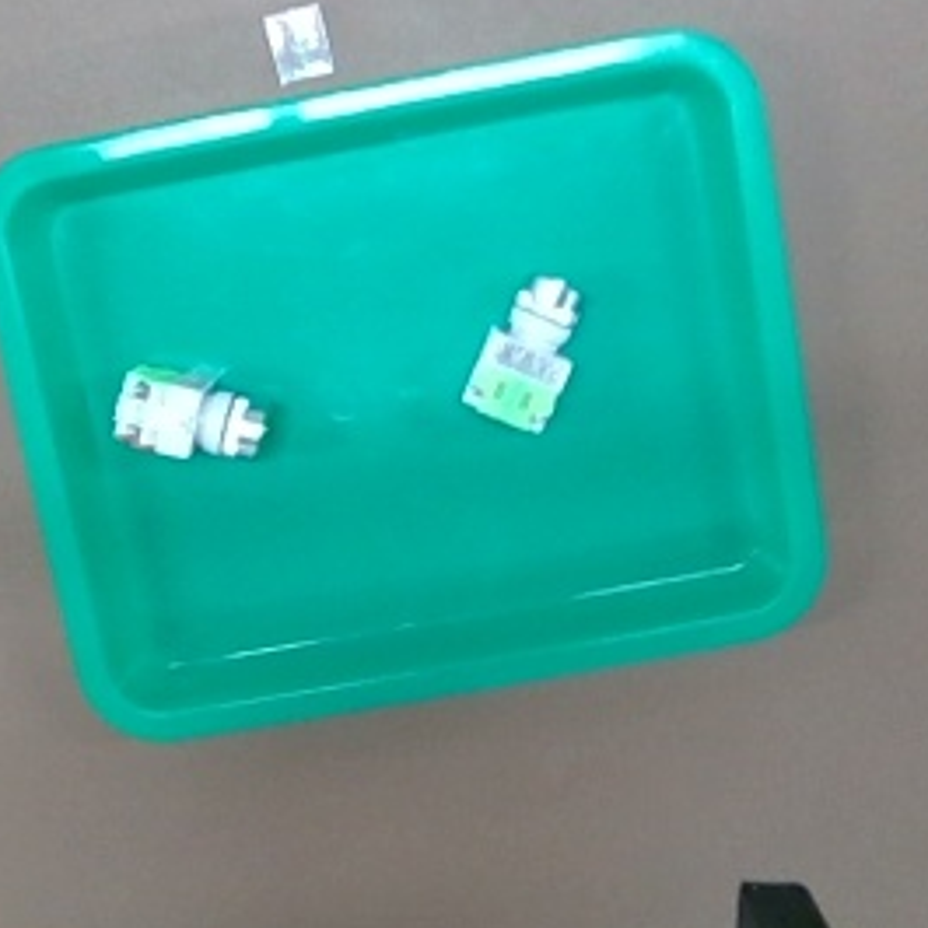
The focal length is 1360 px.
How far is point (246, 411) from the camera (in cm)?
59.2
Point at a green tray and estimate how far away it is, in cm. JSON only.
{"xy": [327, 246], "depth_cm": 59.7}
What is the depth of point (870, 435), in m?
0.616
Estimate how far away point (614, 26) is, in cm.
58.0
